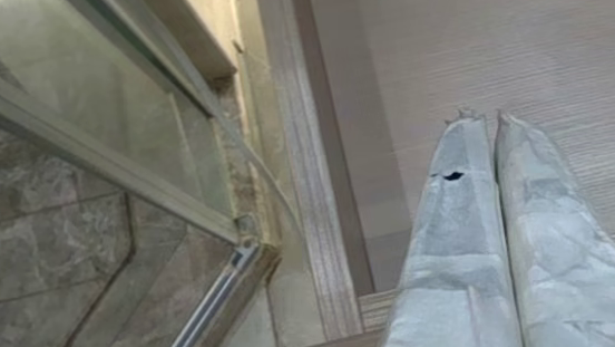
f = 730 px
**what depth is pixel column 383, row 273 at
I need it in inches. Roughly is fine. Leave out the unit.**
17

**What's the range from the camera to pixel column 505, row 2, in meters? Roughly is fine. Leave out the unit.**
0.46

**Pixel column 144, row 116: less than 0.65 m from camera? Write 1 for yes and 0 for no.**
1

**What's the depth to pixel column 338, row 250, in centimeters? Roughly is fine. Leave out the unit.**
32

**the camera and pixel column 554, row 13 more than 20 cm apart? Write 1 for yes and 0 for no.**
1

